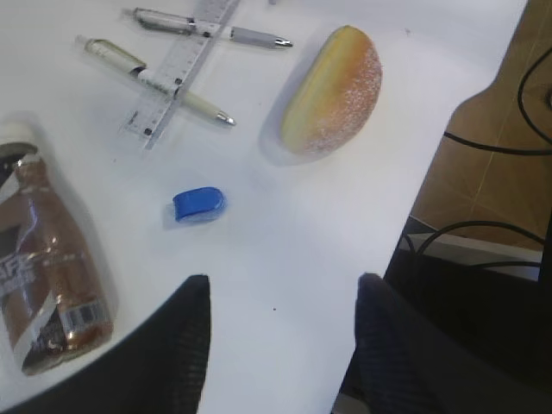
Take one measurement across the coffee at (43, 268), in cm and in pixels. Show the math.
True size ≈ 13.9 cm
Endpoints: (11, 158), (70, 359)
Size in the image = sqrt((70 - 11)^2 + (359 - 158)^2) = 209 px
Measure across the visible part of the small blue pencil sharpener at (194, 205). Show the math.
True size ≈ 3.8 cm
Endpoints: (174, 209), (226, 201)
Size in the image = sqrt((226 - 174)^2 + (209 - 201)^2) = 53 px
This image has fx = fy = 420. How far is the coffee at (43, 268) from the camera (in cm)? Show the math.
Depth = focal length * true size / size in the image = 420 * 13.9 / 209 = 27.9 cm
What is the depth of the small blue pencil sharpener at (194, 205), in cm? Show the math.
Depth = focal length * true size / size in the image = 420 * 3.8 / 53 = 30.1 cm
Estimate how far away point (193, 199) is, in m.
0.309
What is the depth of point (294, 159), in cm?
36.5
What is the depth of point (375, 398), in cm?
10.3
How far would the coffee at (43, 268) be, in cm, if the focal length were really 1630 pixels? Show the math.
Depth = focal length * true size / size in the image = 1630 * 13.9 / 209 = 108.4 cm
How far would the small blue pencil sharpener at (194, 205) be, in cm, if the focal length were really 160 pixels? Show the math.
Depth = focal length * true size / size in the image = 160 * 3.8 / 53 = 11.5 cm
